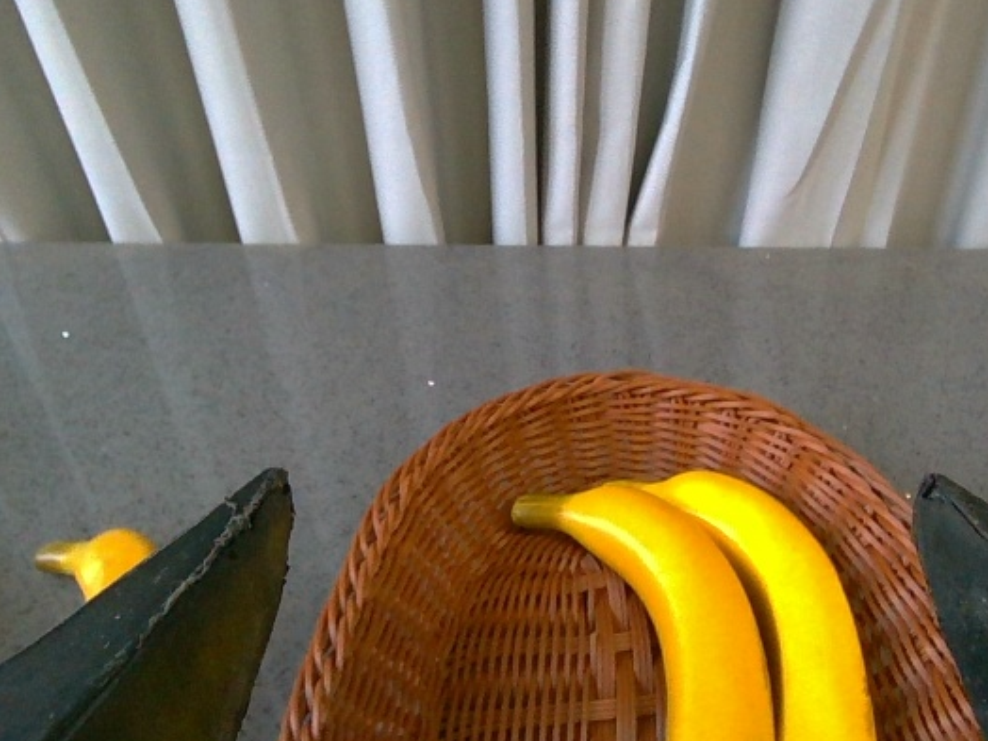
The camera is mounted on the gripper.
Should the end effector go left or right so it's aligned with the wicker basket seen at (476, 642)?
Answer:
Looks like left.
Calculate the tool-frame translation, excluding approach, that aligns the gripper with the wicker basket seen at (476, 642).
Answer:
It's 0.037 meters left and 0.212 meters down in the gripper's frame.
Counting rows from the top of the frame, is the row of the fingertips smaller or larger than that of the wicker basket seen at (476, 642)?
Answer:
The row number is smaller for the fingertips.
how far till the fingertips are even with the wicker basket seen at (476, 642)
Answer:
Roughly 0.136 meters.
